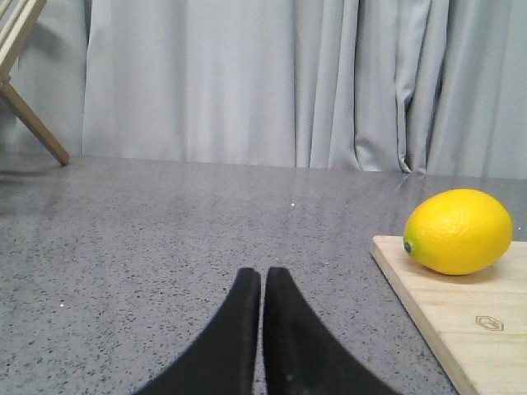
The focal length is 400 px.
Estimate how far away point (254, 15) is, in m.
0.658
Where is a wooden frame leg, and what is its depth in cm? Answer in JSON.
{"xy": [29, 116], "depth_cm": 54.2}
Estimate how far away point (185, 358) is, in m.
0.071
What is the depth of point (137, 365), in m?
0.243
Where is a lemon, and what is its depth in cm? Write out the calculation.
Position in the image: (458, 231)
Endpoints: (458, 189), (458, 275)
Size in the image = 275 - 189 = 86 px
Physical size: about 6.9 cm
Distance = focal length * physical size / size in the image = 400 * 6.9 / 86 = 32.1 cm
